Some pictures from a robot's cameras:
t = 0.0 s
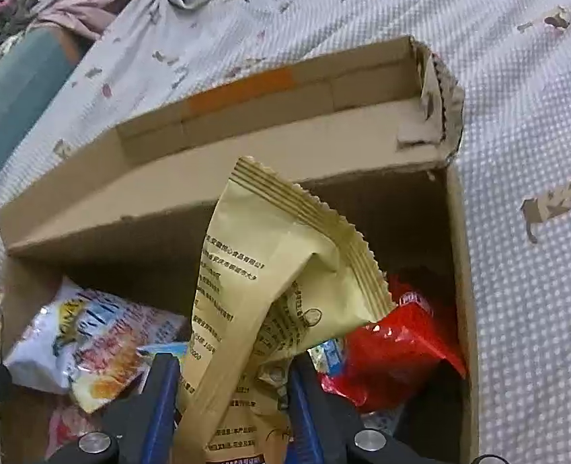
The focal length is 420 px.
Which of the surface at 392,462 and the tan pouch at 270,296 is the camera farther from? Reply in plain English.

The tan pouch at 270,296, by depth.

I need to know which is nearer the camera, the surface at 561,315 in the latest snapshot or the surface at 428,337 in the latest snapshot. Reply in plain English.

Going with the surface at 428,337 in the latest snapshot.

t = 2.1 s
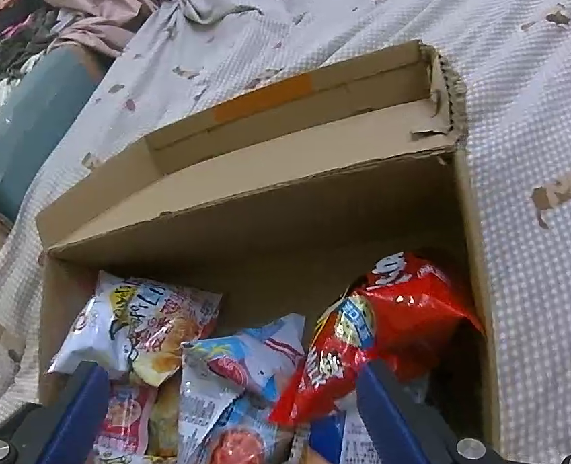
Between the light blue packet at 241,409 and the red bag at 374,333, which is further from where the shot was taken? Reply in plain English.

The light blue packet is the farther one.

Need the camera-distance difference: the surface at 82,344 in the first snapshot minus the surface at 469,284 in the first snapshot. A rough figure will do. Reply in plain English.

About 9 cm further away.

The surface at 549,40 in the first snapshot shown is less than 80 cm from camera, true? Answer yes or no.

yes

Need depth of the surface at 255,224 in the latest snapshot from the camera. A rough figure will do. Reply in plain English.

That's 24 cm.

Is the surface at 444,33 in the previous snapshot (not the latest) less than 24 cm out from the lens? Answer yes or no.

no

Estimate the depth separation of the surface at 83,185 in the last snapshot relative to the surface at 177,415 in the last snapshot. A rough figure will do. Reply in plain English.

9 cm.

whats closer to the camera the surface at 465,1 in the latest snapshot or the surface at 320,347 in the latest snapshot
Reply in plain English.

The surface at 320,347 in the latest snapshot, by the look of it.

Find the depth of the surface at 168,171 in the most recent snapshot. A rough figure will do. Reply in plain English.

That's 41 cm.

